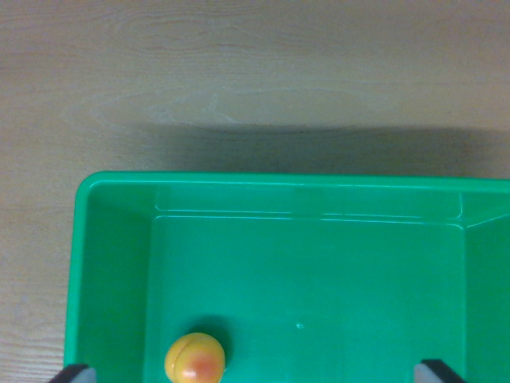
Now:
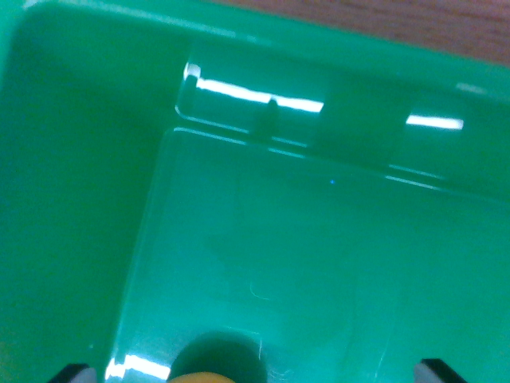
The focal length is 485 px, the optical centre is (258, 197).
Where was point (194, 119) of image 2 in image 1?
[167, 211]
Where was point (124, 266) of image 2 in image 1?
[145, 291]
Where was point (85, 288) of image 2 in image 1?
[128, 300]
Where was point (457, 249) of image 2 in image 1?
[307, 248]
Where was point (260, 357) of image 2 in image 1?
[222, 324]
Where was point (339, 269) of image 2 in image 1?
[252, 270]
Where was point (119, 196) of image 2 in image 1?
[137, 255]
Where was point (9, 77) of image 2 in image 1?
[91, 213]
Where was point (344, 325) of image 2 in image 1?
[261, 298]
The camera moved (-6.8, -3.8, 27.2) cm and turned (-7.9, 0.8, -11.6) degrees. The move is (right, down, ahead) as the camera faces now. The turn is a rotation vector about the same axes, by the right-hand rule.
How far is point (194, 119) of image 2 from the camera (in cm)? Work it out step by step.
In image 1: (167, 211)
Lens distortion: small
Without the rotation = (167, 211) rotated by (7.9, -0.8, 11.6) degrees = (165, 125)
Parallax in x = 165 - 194 = -29 px
Pixels from centre = 165 - 258 = -93 px
Depth = (focal length * move right - pixels from centre * move ahead) / parallax = (485 * (-6.8) - (-93) * 27.2) / (-29) = (-3298 - (-2529.6)) / (-29) = -768.4 / (-29) = 26.5 cm
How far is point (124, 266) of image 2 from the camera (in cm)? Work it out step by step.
In image 1: (145, 291)
Lens distortion: small
Without the rotation = (145, 291) rotated by (7.9, -0.8, 11.6) degrees = (130, 199)
Parallax in y = 199 - 266 = -67 px
Pixels from centre = 199 - 197 = 2 px
Depth = (focal length * move down - pixels from centre * move ahead) / parallax = (485 * (-3.8) - 2 * 27.2) / (-67) = (-1843 - 54.4) / (-67) = -1897.4 / (-67) = 28.3 cm
